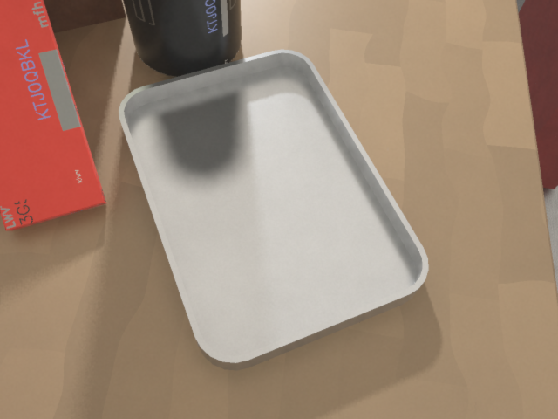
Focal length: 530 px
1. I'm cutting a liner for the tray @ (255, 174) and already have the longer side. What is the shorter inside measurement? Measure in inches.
4.3
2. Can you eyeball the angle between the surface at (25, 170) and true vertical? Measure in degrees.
61
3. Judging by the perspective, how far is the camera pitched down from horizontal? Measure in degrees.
60
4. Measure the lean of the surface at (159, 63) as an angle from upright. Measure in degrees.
0
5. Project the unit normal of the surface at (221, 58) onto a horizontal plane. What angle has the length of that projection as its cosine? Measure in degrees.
0
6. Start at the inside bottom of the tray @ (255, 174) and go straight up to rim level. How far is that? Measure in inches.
0.4
